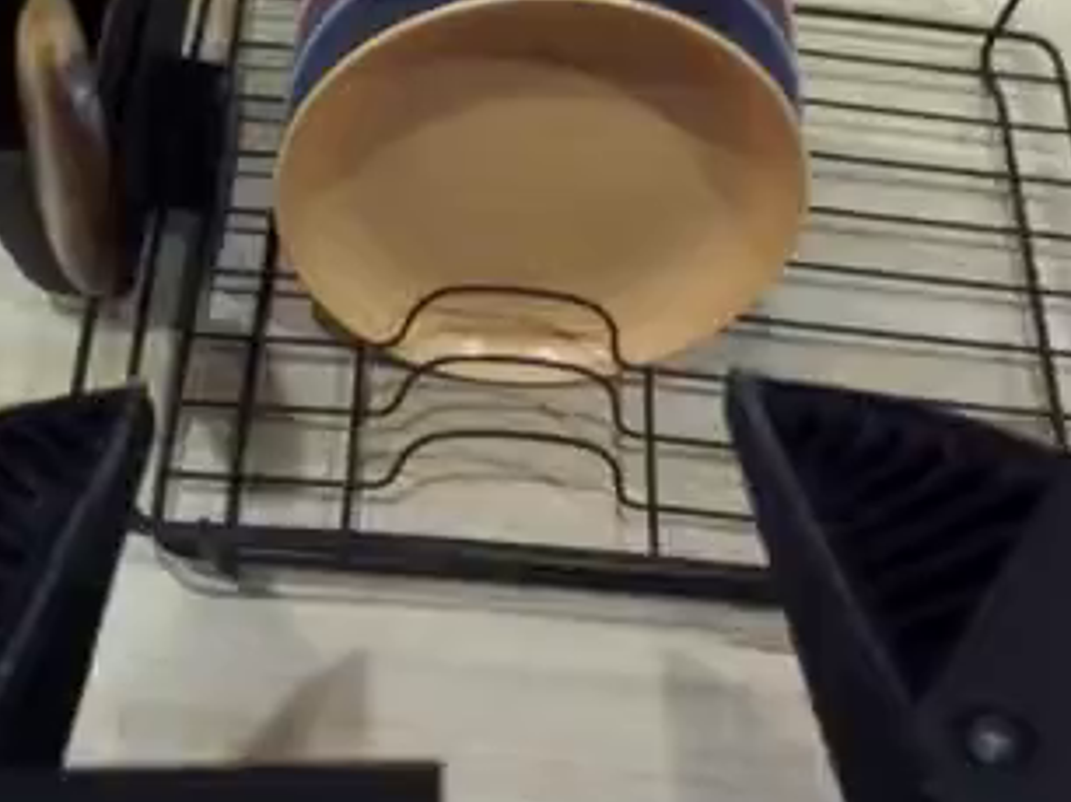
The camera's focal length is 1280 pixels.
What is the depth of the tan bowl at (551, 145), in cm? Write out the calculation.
True span: about 17.3 cm
Edge pixels: (278, 185), (803, 185)
Span in the image = 803 - 278 = 525 px
Depth = focal length * true span / span in the image = 1280 * 17.3 / 525 = 42.2 cm
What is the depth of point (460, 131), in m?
0.424
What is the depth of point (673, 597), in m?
0.465
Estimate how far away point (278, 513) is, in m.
0.464
